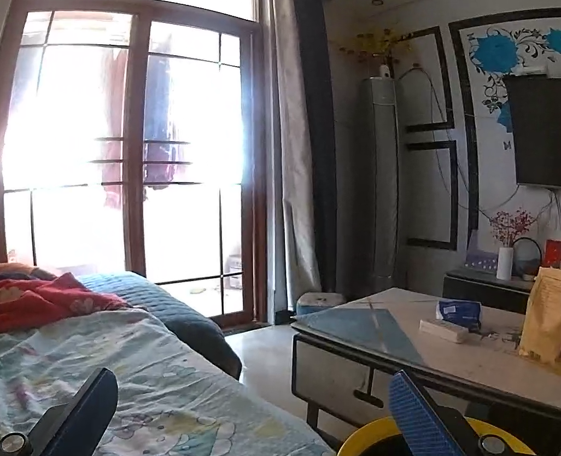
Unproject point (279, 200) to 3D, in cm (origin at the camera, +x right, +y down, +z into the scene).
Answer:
(-0.8, -18.2, 220.1)

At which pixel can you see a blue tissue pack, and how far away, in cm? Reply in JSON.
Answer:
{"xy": [459, 311], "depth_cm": 96.9}

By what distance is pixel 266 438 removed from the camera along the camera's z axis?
0.903ft

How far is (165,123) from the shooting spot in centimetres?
192.7

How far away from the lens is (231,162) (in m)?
2.235

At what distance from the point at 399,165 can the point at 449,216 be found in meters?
0.529

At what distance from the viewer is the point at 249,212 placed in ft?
7.470

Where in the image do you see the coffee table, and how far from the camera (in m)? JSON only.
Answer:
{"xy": [502, 386], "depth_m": 0.569}

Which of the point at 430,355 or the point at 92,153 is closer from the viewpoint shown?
the point at 430,355

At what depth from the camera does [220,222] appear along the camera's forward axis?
2195 mm

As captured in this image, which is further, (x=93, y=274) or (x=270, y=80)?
(x=270, y=80)

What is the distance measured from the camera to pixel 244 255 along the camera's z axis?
2.290 metres

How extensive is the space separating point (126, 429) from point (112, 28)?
2.201 m

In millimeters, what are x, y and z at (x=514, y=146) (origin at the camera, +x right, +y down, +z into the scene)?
(1558, -608, 1797)

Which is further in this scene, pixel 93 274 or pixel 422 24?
pixel 422 24

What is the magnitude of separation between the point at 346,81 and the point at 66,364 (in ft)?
8.751

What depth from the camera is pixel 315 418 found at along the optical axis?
40.64 inches

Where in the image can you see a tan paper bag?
(554, 326)

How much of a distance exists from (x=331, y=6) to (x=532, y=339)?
2829mm

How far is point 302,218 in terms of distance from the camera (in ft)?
6.947
